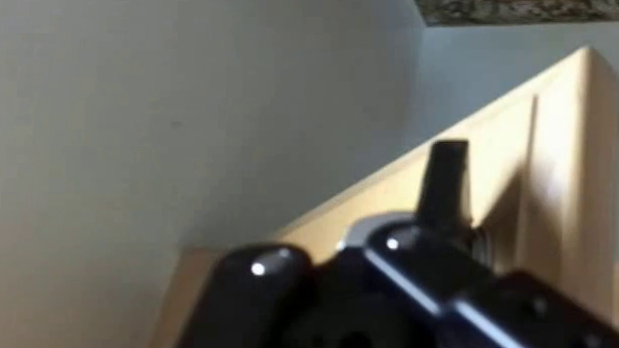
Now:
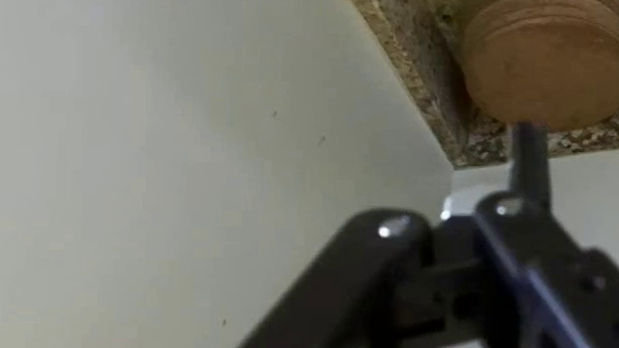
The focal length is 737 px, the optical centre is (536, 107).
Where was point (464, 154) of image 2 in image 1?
[437, 11]
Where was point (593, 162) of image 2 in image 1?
[560, 35]
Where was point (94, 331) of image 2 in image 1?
[55, 107]
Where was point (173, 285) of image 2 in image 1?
[133, 81]
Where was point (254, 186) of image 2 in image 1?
[218, 5]
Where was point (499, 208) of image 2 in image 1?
on the gripper
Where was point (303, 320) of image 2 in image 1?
on the gripper
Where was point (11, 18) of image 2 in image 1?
out of view
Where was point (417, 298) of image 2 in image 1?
on the gripper
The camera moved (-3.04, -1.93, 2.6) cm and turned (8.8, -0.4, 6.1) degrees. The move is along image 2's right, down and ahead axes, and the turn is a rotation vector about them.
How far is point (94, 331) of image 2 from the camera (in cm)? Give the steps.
In image 1: (55, 107)
Lens distortion: small
Corrected for the turn = (55, 107) rotated by (-8.8, 0.4, -6.1) degrees = (63, 273)
Shift in y = 273 - 331 = -58 px
Pixels from centre = 273 - 107 = 166 px
Depth = (focal length * move down - pixels from centre * move ahead) / shift = (737 * (-1.93) - 166 * 2.6) / (-58) = (-1422.41 - 431.6) / (-58) = -1854.01 / (-58) = 32.0 cm
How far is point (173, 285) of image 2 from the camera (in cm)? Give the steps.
In image 1: (133, 81)
Lens distortion: small
Corrected for the turn = (133, 81) rotated by (-8.8, 0.4, -6.1) degrees = (141, 238)
Shift in y = 238 - 285 = -47 px
Pixels from centre = 238 - 107 = 131 px
Depth = (focal length * move down - pixels from centre * move ahead) / shift = (737 * (-1.93) - 131 * 2.6) / (-47) = (-1422.41 - 340.6) / (-47) = -1763.01 / (-47) = 37.5 cm
